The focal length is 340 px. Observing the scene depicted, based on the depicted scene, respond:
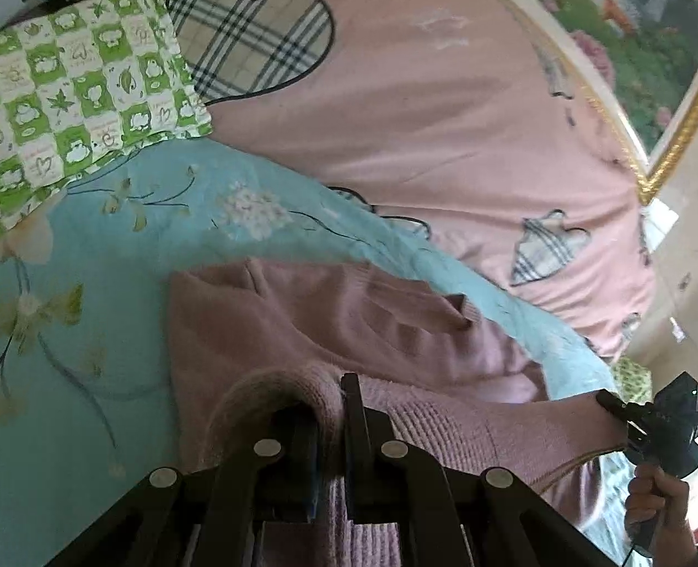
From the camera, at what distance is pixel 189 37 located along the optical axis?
0.295m

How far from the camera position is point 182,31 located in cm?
28.8

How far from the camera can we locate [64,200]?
21.1cm

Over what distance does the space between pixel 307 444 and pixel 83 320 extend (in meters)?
0.205

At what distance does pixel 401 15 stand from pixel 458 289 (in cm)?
38.0

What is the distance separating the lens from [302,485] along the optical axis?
0.212 ft

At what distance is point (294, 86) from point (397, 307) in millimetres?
284

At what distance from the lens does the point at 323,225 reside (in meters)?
0.381

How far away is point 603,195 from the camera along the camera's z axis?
0.531m

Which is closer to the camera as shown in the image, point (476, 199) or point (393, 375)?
point (393, 375)

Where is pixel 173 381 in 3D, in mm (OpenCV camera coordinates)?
(-115, 65, 196)

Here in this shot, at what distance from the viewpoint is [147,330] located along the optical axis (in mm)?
210

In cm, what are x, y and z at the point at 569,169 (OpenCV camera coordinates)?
(37.6, -19.4, 46.2)

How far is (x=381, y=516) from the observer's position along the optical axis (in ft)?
0.199

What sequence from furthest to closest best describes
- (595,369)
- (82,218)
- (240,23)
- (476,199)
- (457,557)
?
1. (595,369)
2. (476,199)
3. (240,23)
4. (82,218)
5. (457,557)

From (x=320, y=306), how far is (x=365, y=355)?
0.194 feet

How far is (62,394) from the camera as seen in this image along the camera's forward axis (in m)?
0.144

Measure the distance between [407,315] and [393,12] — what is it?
352mm

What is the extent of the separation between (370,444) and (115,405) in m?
0.177

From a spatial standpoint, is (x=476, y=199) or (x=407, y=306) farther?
(x=476, y=199)

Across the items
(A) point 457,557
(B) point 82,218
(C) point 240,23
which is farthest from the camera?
(C) point 240,23

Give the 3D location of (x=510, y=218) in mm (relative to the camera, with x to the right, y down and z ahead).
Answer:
(268, -108, 507)
